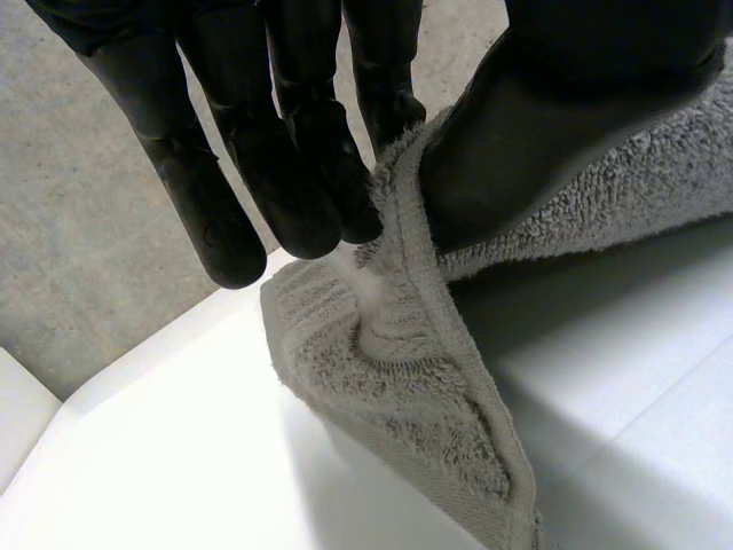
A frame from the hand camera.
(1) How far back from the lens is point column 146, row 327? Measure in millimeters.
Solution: Around 598 mm.
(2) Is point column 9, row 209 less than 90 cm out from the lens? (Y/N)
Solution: Y.
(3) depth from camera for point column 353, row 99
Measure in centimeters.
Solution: Around 62.0 cm.
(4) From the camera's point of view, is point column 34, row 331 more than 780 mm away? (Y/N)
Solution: N.
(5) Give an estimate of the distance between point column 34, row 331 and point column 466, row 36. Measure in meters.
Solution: Around 0.709 m.
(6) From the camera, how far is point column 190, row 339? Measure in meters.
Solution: Around 0.489 m.
